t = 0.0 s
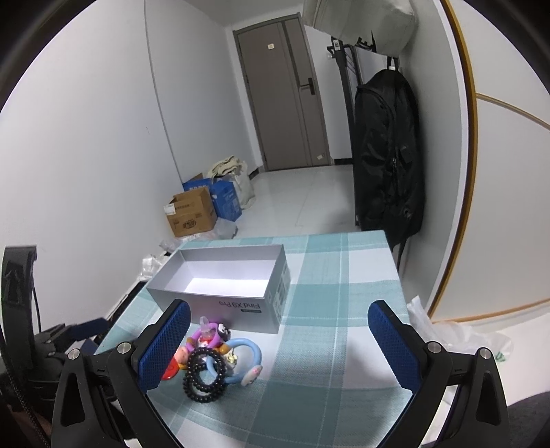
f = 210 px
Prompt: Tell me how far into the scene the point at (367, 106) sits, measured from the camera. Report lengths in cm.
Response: 36.6

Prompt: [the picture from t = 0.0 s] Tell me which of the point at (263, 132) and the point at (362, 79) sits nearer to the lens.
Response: point at (362, 79)

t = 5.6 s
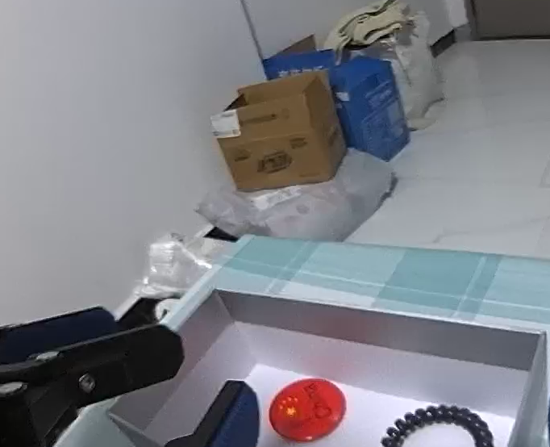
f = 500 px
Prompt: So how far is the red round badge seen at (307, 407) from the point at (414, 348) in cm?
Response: 7.2

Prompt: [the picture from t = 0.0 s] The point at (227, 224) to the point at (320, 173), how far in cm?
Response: 129.1

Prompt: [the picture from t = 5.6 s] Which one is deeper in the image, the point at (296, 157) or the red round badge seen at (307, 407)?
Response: point at (296, 157)

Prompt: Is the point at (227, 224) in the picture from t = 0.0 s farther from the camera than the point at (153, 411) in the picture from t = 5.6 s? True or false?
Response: true

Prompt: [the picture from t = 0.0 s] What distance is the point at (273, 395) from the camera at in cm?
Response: 16.3

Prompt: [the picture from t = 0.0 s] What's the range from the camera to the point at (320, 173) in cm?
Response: 214.7

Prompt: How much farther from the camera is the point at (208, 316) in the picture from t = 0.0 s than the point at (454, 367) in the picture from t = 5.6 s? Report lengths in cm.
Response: 3.6

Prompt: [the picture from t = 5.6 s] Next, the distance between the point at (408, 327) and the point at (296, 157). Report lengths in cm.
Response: 96.1

